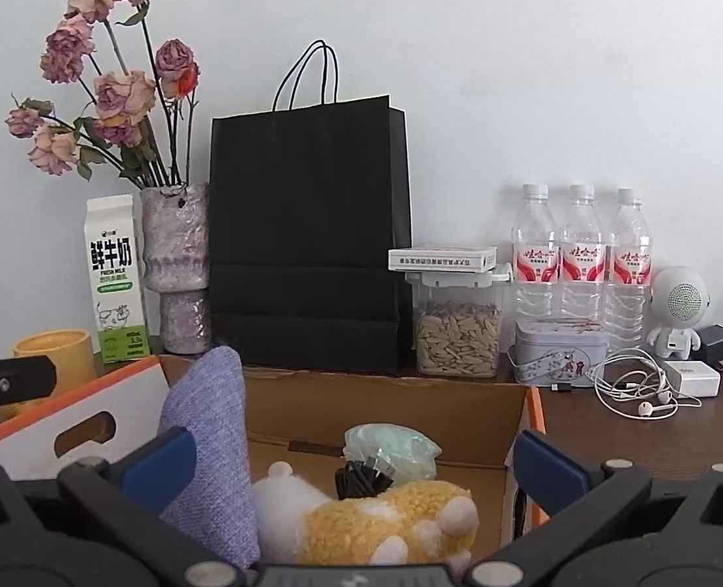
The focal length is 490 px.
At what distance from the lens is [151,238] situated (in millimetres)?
627

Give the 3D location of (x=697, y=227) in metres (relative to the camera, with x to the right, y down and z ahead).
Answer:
(0.459, -0.096, 0.548)

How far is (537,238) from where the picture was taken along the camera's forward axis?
1.924ft

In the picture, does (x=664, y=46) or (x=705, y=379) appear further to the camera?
(x=664, y=46)

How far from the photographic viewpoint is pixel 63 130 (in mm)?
554

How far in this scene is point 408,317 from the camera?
23.23 inches

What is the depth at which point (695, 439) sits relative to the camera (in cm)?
35.1

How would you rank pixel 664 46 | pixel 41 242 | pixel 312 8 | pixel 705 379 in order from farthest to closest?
pixel 41 242 → pixel 312 8 → pixel 664 46 → pixel 705 379

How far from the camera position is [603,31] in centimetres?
53.8

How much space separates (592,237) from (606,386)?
191 mm

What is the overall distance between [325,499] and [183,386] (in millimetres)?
93

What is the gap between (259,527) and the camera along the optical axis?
21.8 centimetres

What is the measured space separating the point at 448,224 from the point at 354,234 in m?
0.152

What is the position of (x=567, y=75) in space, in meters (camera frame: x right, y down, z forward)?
(0.274, -0.294, 0.565)

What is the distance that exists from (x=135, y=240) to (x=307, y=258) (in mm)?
252

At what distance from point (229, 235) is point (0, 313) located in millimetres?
781

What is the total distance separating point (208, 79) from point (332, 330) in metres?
0.454

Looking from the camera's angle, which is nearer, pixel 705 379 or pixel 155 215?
pixel 705 379

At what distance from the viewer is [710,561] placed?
0.154 ft

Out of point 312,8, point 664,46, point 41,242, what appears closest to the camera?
point 664,46

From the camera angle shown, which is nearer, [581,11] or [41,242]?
[581,11]

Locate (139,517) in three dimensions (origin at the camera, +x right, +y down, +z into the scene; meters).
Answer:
(-0.035, 0.035, 0.065)

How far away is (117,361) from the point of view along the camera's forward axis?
0.621 meters
